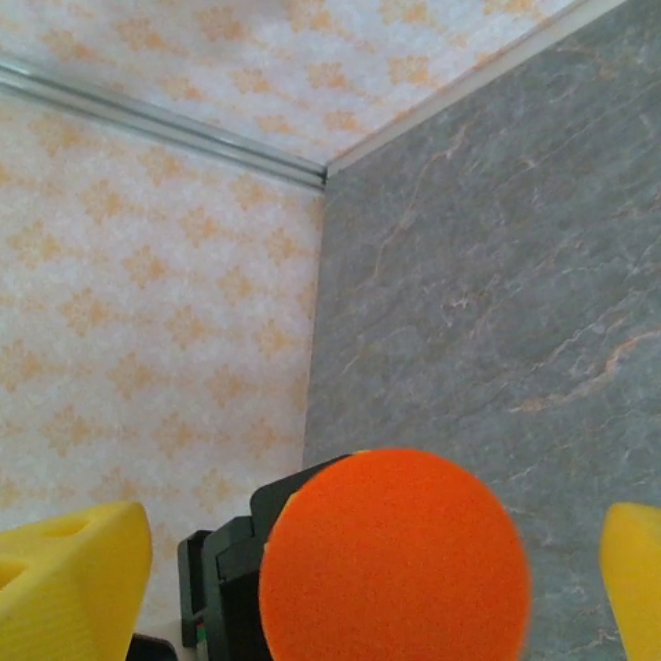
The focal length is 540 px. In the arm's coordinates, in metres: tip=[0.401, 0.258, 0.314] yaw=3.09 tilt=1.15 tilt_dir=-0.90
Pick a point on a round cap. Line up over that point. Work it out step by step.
Round cap: pixel (394, 558)
Where the gripper would land: (446, 525)
Error right in the picture ≈ -0.006 m
Error up in the picture ≈ -0.005 m
Picture right, in the arm's axes = (cos(yaw), sin(yaw)) = (cos(3.09), sin(3.09)) = (-0.999, 0.052)
Picture up, in the arm's axes = (-sin(yaw), cos(yaw)) = (-0.052, -0.999)
Move = error right · picture right + error up · picture up = -0.006 · (-0.999, 0.052) + (-0.005) · (-0.052, -0.999) = (0.006, 0.005) m
Target = tip + move = (0.401, 0.258) + (0.006, 0.005) = (0.407, 0.263) m
Length of the move = √(0.006² + 0.005²) = 0.008 m
Lined up to begin with (within 0.02 m)? 0.008 < 0.02, so yes
